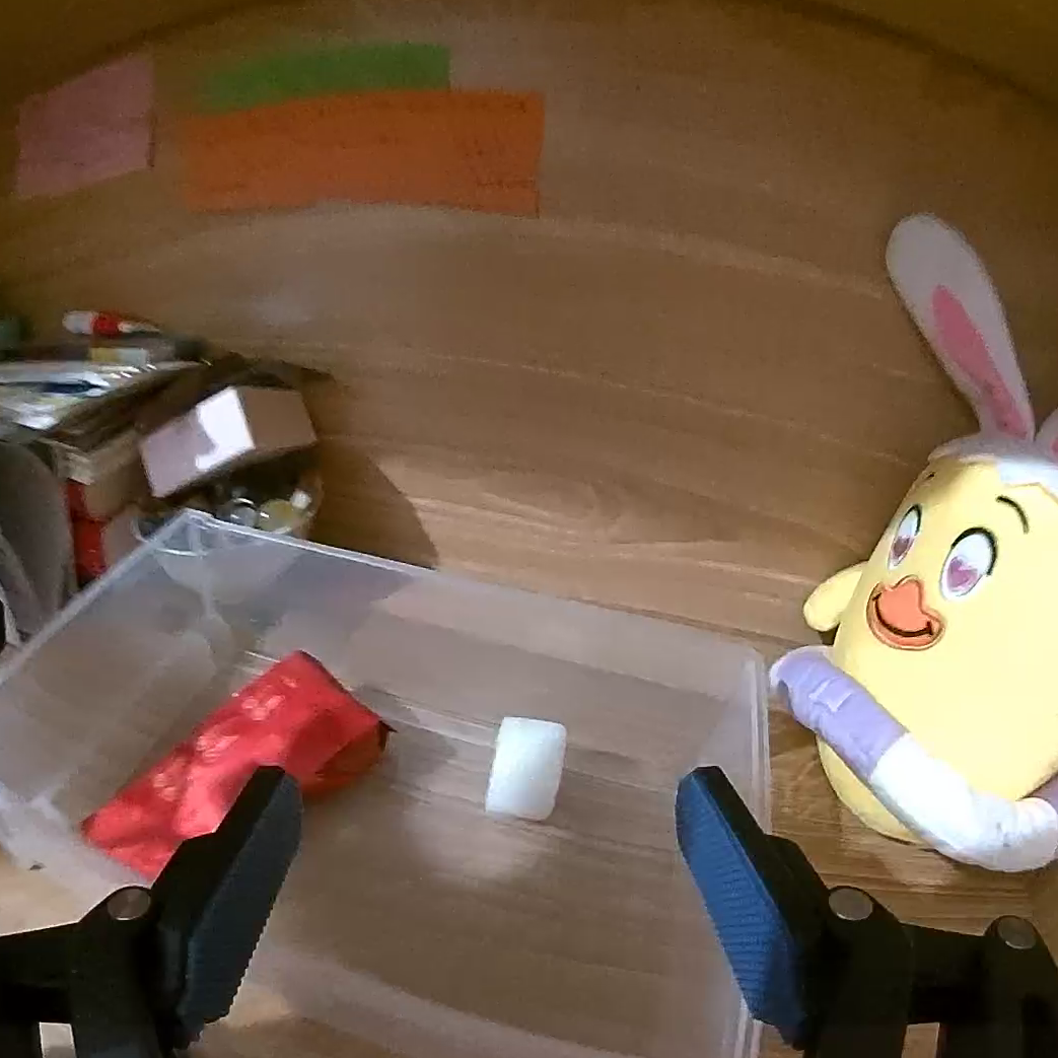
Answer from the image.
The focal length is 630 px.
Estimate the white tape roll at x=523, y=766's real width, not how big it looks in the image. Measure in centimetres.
About 3 centimetres, judging by the image.
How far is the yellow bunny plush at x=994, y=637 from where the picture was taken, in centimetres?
Maybe 17 centimetres.
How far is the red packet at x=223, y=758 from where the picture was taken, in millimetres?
Close to 232 millimetres.
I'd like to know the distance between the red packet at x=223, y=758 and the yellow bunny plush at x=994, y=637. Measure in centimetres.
My estimate is 30 centimetres.
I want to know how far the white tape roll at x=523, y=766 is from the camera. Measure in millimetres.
It's about 229 millimetres away.
